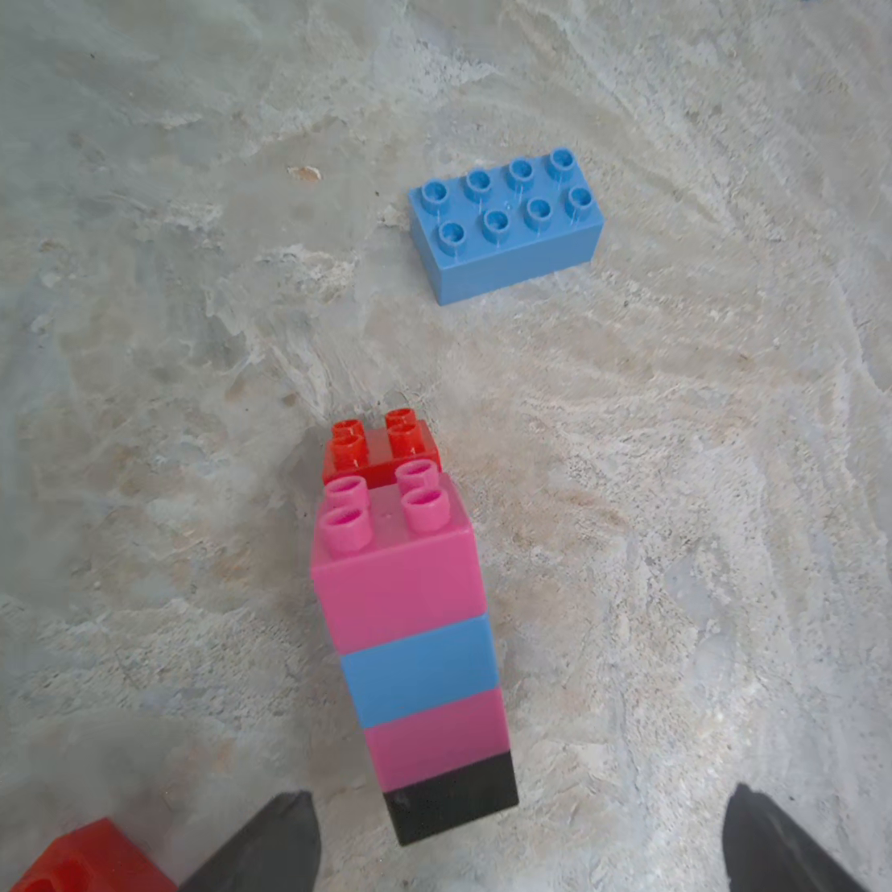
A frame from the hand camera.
Would a 0.4 inches advance of the TCP along its approach vector fall short of the oblong blue lego brick at pixel 419,672?
yes
Would a 2 inches advance of the TCP along its approach vector fall short of the pink brick at pixel 441,739?
no
right of the claw: the oblong blue lego brick at pixel 419,672?
no
